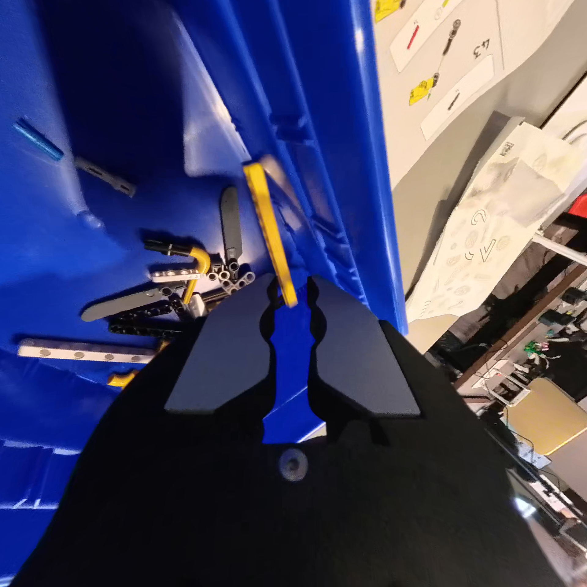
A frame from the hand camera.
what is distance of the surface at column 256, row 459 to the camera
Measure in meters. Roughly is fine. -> The camera is 0.05 m from the surface at column 256, row 459.
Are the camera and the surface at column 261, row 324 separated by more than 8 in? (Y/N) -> N
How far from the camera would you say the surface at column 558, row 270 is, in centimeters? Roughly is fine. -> Its depth is about 122 cm.
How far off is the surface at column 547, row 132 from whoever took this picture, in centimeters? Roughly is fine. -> Roughly 24 cm from the viewpoint.
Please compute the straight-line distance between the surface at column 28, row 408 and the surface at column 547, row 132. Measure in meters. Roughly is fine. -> ~0.47 m
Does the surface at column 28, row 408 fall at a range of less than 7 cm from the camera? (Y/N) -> N
